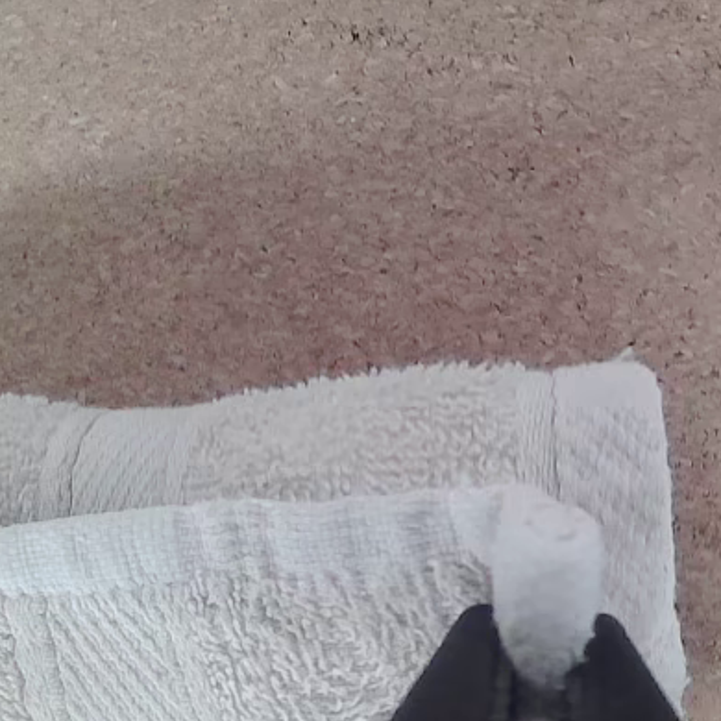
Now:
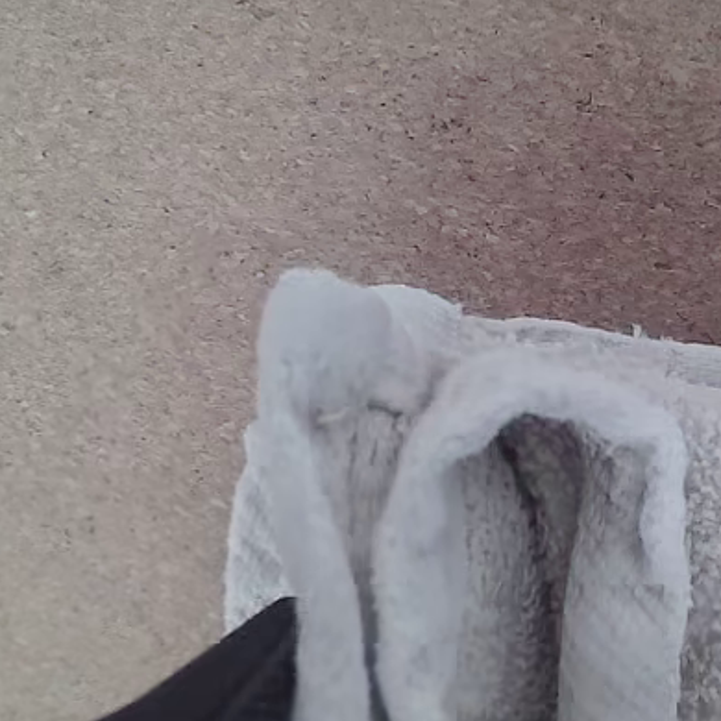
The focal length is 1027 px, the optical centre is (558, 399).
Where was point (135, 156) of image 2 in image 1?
out of view
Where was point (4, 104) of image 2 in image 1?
out of view
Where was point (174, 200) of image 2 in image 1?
out of view
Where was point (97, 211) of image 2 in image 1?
out of view
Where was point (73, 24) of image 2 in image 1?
out of view
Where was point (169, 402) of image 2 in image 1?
out of view
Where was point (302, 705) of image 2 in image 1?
on the gripper
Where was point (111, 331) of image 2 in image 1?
out of view
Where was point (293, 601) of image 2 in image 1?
on the gripper
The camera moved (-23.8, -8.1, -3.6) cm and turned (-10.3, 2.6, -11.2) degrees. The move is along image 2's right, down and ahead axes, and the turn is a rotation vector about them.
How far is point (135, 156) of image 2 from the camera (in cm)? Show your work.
Match in image 1: out of view, so can't triangulate
Depth ≈ 13.2 cm
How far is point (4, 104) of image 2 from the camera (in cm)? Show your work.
Match in image 1: out of view, so can't triangulate
Depth ≈ 12.8 cm
